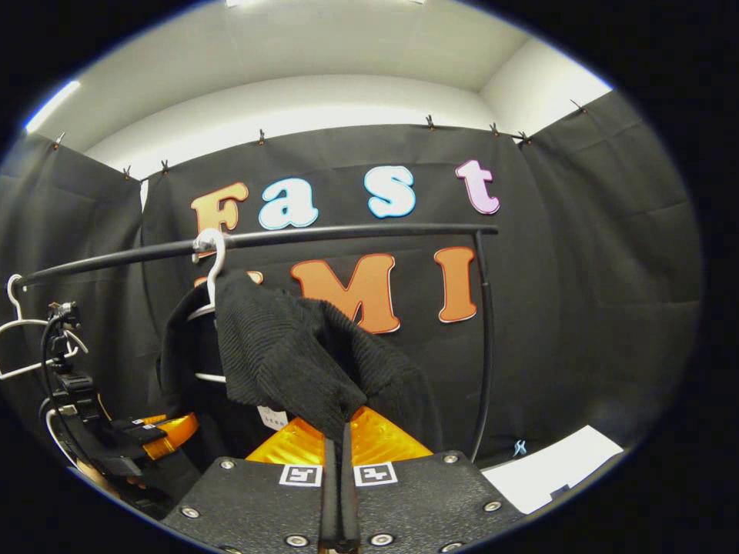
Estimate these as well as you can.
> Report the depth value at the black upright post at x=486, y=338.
0.399 m
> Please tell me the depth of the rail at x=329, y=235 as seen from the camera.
0.306 m
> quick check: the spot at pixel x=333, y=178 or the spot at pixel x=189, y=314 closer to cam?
the spot at pixel x=189, y=314
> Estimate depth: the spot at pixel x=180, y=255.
0.233 m
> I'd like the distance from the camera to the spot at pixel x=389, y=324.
0.911 m
